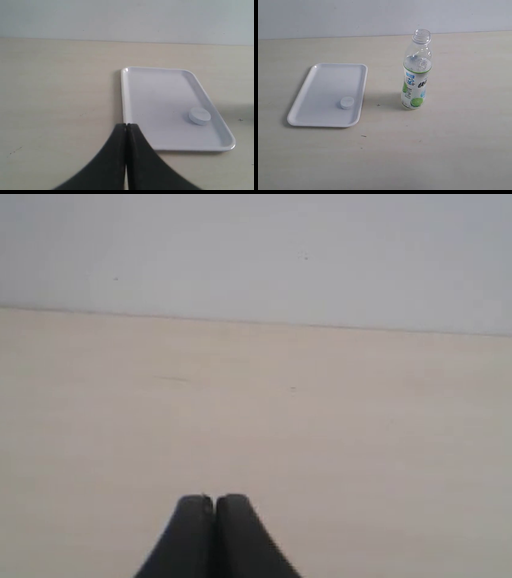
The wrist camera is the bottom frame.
[request] Checking: how far is the point at (456, 244) from the point at (334, 322)? (in centimetres)
[reply] 15.5cm
[request] Range to the point at (23, 380)? (in centimetres)
[reply] Roughly 55.1cm.
[request] Give me the depth of the point at (203, 275). (in centimetres)
[reply] Roughly 68.1cm from the viewpoint.
[request] Tell me the distance from the viewpoint to the point at (250, 292). (in centimetres)
[reply] I'd estimate 69.7cm.
[request] Which one is deeper in the image, the point at (334, 322) or the point at (139, 444)?
[reply] Farther: the point at (334, 322)
[request] At what distance from the camera does the point at (68, 311) appear? (in centimetres)
[reply] The depth is 69.6cm.
[request] what is distance of the point at (456, 244) to the camera
(in centimetres)
[reply] It's roughly 68.0cm from the lens.
[request] Can you measure the point at (23, 380) to the point at (68, 311)? (in centimetres)
[reply] Roughly 16.7cm.
